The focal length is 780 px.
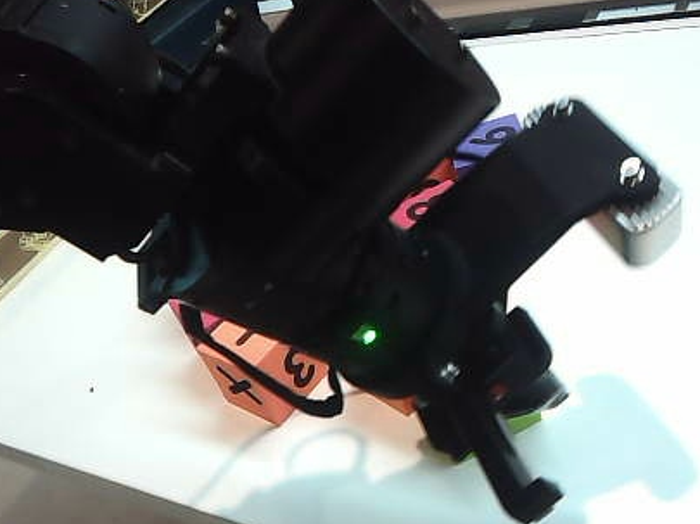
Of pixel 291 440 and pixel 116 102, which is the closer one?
pixel 116 102

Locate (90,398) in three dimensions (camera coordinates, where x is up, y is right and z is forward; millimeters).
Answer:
(-98, -187, 553)

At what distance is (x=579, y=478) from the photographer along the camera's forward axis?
38.8cm

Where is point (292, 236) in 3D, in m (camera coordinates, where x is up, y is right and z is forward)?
(0.007, -0.016, 0.223)

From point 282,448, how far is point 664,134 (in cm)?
35.6

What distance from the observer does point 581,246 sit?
52.1cm

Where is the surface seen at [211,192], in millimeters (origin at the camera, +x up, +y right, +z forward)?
(20, -39, 223)

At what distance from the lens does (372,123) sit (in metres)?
0.21

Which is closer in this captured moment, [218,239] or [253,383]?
[218,239]

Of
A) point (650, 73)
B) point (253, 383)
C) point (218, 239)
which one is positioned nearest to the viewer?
point (218, 239)

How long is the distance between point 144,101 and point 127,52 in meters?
0.01

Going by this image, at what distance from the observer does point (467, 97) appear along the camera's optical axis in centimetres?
20.7

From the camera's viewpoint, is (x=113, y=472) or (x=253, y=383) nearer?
(x=253, y=383)

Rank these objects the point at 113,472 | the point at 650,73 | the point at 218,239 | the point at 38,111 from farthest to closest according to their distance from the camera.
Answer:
the point at 650,73 → the point at 113,472 → the point at 218,239 → the point at 38,111

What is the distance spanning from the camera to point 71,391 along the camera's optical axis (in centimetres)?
56.5

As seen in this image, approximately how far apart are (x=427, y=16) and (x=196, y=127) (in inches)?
2.96

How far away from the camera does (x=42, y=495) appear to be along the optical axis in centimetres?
152.8

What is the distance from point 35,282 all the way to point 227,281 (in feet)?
1.78

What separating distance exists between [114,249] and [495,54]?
0.62m

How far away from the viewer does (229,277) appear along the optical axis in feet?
0.76

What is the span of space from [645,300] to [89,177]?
356 millimetres

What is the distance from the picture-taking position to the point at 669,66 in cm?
65.8

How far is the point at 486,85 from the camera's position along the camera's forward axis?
221 millimetres
